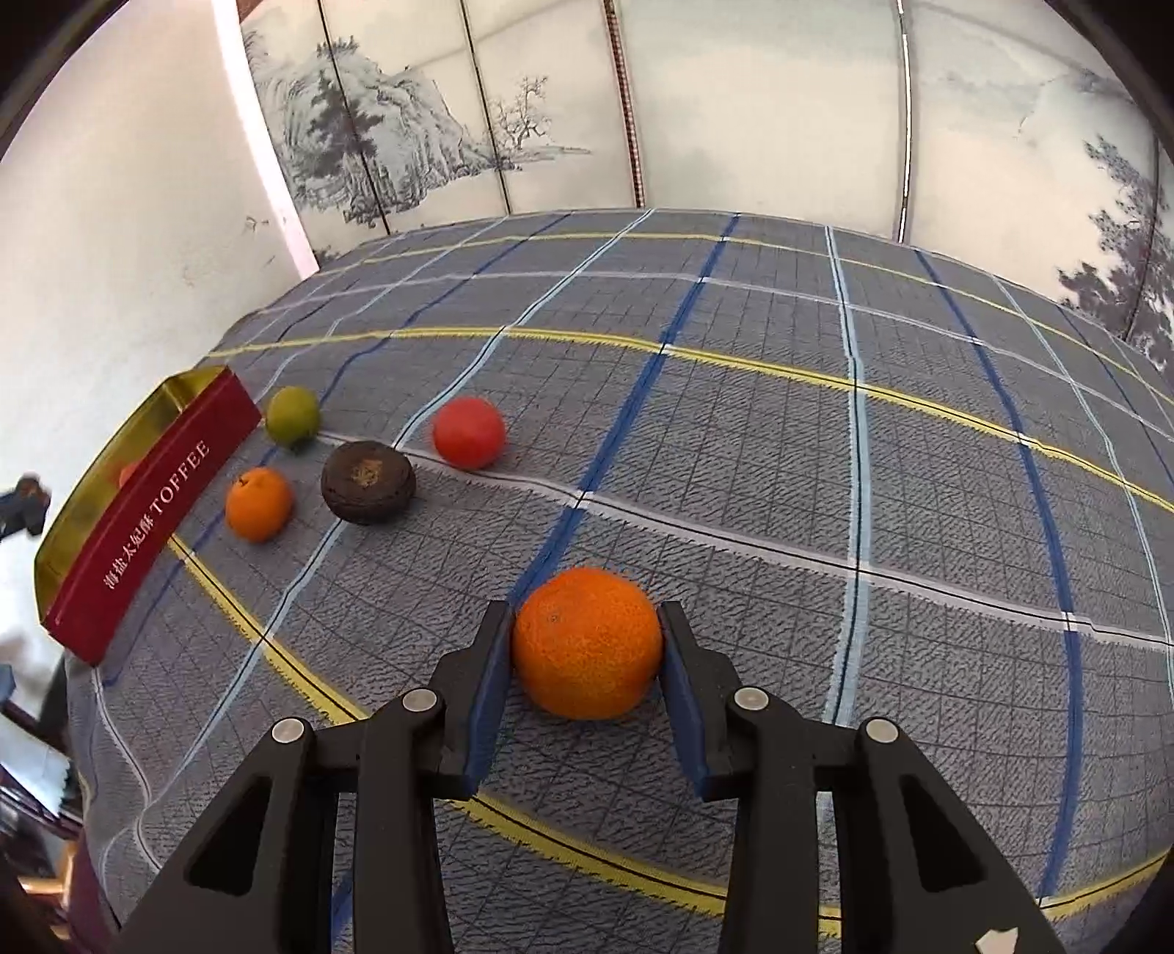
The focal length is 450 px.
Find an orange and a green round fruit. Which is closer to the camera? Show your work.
Orange: pixel (588, 643), depth ≈ 9.8 cm
Green round fruit: pixel (291, 415), depth ≈ 21.0 cm
Depths: 9.8 < 21.0
Closer to the camera: orange
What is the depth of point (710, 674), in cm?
8.7
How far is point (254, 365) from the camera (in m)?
0.351
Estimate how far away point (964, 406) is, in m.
0.172
